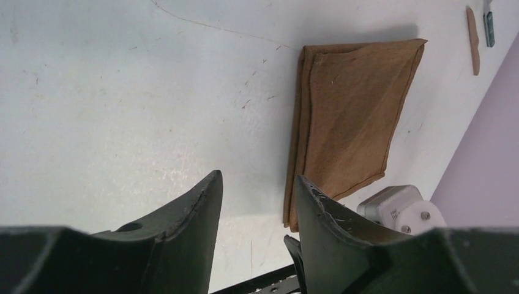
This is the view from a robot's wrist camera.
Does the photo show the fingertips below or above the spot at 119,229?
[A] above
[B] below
A

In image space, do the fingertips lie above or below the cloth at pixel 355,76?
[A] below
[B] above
A

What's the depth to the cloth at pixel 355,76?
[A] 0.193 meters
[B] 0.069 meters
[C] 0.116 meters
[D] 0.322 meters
D

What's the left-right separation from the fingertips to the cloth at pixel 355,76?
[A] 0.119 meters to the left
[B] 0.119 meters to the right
B

